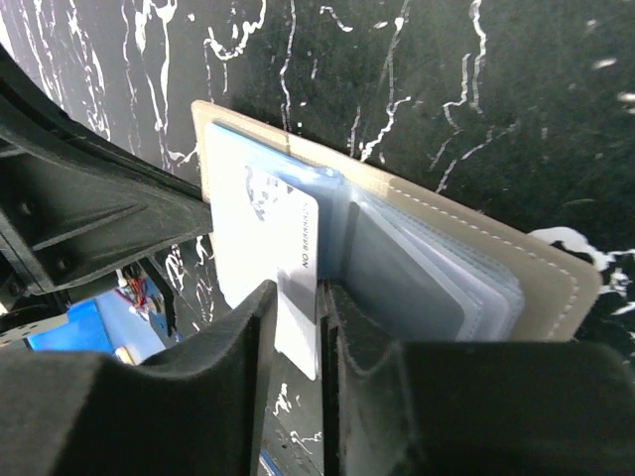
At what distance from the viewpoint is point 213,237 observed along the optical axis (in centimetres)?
20.2

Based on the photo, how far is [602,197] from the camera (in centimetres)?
8.0

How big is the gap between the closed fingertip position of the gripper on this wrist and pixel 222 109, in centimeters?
7.7

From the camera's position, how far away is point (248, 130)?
149mm

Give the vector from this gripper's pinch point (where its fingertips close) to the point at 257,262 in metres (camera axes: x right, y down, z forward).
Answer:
(-0.017, -0.008, 0.014)

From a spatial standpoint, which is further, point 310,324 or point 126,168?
point 126,168

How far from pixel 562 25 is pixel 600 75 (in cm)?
1.2

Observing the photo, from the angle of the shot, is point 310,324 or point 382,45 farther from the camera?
point 310,324

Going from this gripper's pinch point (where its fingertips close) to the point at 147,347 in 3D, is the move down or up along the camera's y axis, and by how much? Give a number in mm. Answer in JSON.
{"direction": "down", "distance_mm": 119}

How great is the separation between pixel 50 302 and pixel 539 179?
37.5 cm

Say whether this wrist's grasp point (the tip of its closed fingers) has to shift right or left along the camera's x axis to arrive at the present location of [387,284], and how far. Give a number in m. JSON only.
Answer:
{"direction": "right", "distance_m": 0.030}

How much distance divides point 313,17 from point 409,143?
0.049 meters

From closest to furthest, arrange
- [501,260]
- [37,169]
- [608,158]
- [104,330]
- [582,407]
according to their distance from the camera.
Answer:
[582,407]
[608,158]
[501,260]
[37,169]
[104,330]

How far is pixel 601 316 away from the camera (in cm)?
8.8

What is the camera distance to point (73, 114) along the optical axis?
356 millimetres

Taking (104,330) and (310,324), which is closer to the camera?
(310,324)

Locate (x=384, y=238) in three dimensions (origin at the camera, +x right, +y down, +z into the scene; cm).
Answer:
(2.0, -0.1, 11.7)

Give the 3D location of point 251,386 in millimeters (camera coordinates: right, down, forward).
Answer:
(-18, 38, 104)

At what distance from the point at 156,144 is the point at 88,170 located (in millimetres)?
85

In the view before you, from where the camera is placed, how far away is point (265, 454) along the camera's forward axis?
12.00 inches

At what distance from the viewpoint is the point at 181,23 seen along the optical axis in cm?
17.1

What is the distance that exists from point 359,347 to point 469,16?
7.6 cm

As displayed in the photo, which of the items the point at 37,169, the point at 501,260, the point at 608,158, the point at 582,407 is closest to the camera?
the point at 582,407

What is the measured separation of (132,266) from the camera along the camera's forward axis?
376 millimetres

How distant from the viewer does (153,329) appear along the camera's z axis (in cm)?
43.6

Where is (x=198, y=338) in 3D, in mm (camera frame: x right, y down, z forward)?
(-26, 22, 86)

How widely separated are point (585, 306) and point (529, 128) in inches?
1.68
